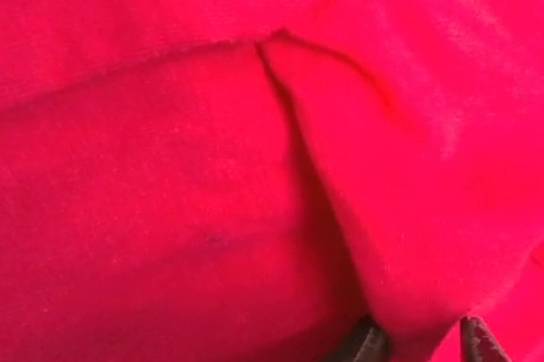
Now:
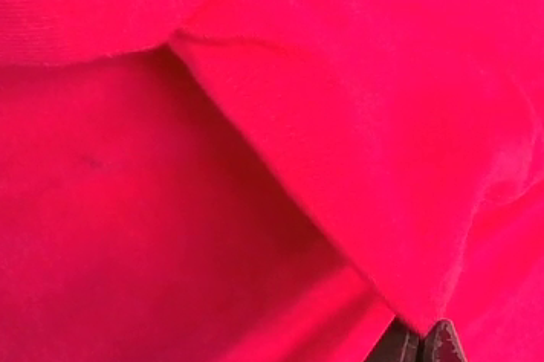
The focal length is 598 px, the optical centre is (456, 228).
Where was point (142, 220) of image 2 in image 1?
[252, 304]
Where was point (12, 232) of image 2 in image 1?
[121, 317]
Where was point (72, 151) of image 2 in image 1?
[195, 225]
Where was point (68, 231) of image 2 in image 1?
[176, 315]
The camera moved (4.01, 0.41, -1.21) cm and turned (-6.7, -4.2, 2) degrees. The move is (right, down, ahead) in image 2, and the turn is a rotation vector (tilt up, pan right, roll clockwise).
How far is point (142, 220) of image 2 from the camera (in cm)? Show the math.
In image 1: (252, 304)
Lens distortion: small
Without the rotation = (252, 304) rotated by (6.7, 4.2, -2) degrees = (303, 239)
Parallax in x = 303 - 142 = 161 px
Pixels from centre = 303 - 456 = -153 px
Depth = (focal length * move right - pixels from centre * move ahead) / parallax = (598 * 4.01 - (-153) * (-1.21)) / 161 = (2397.98 - 185.13) / 161 = 2212.85 / 161 = 13.7 cm
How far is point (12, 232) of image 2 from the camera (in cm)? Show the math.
In image 1: (121, 317)
Lens distortion: too large to triangulate
Estimated depth ≈ 11.9 cm
